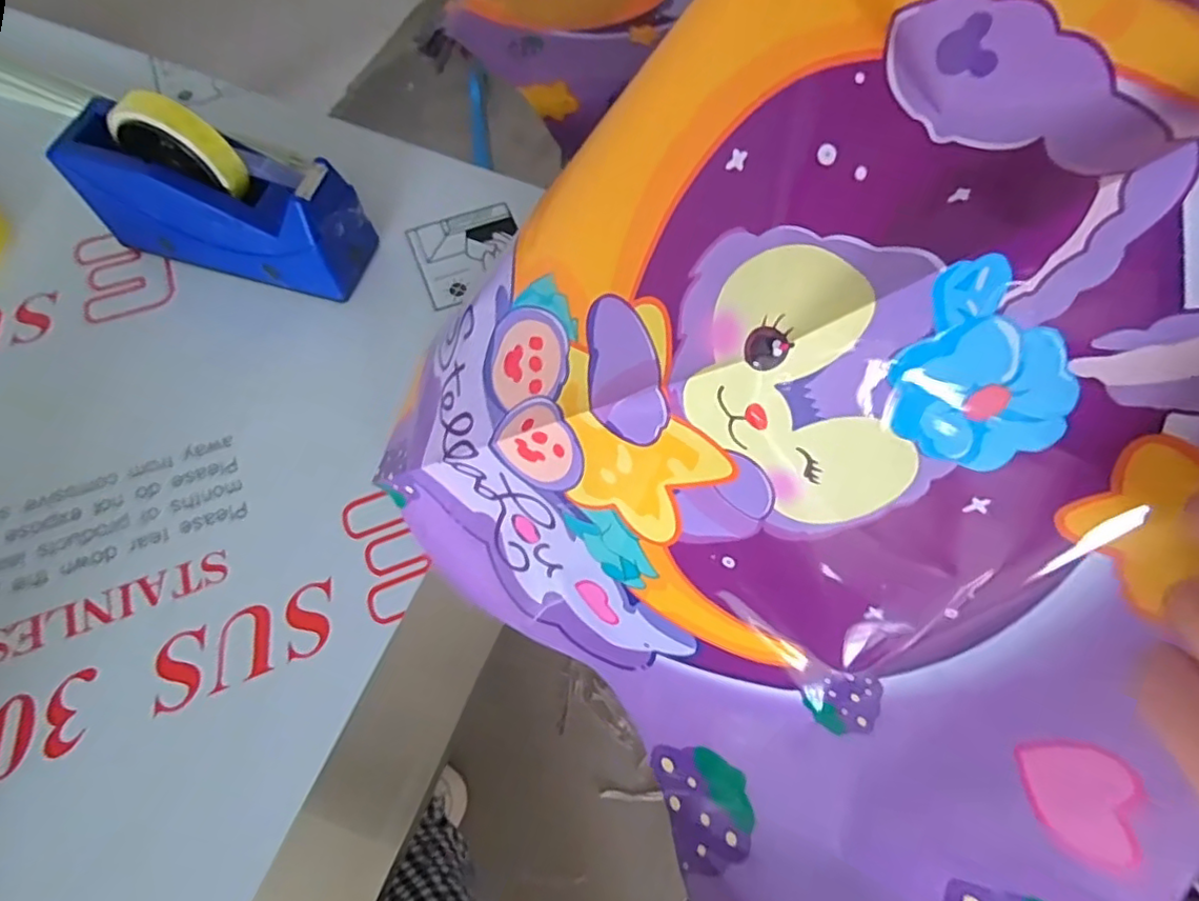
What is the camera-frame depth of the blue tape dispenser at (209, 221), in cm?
48.1
